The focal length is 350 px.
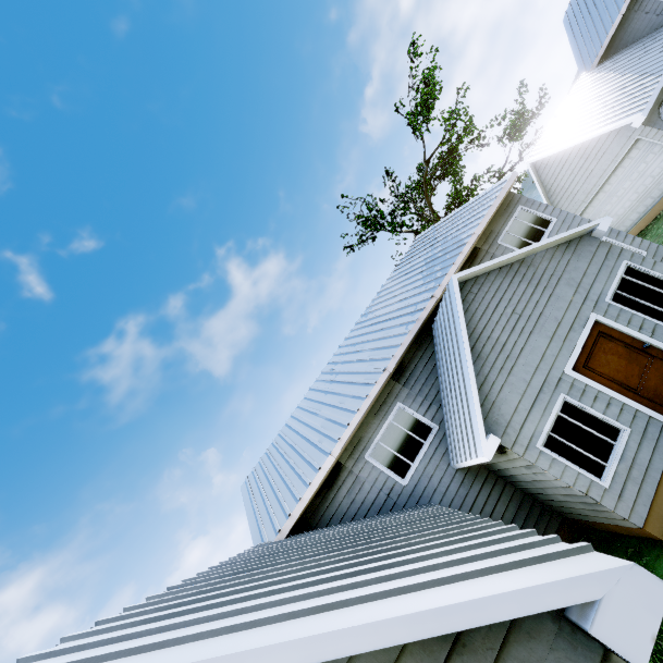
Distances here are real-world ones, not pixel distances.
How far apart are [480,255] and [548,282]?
4.27 m

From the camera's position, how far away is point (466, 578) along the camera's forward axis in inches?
98.0

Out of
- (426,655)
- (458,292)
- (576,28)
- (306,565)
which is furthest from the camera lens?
(576,28)

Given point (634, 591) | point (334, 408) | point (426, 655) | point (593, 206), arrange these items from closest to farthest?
point (634, 591), point (426, 655), point (334, 408), point (593, 206)

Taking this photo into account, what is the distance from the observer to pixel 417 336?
38.2ft

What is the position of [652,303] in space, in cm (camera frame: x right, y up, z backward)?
(754, 65, -820)

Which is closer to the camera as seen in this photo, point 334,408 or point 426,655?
point 426,655

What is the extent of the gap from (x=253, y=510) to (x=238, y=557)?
208 inches

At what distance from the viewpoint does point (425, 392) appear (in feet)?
35.6

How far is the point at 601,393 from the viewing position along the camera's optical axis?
7.46 m

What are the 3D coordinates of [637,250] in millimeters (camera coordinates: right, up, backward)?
(10522, 2751, -12046)

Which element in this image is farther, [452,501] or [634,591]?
[452,501]

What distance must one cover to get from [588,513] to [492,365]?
148 inches

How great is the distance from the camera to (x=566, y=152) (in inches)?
679

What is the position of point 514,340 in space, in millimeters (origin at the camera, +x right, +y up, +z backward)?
(4299, -214, -8175)

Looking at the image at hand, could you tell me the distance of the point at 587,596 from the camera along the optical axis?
2050mm

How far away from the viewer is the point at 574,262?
28.9 feet

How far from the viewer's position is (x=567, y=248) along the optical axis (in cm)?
901

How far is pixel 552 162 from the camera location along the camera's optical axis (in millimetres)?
17977

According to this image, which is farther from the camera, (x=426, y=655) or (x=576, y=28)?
(x=576, y=28)

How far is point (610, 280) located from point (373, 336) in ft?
24.5

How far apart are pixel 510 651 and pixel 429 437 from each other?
27.5ft

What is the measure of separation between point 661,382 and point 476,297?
13.6ft
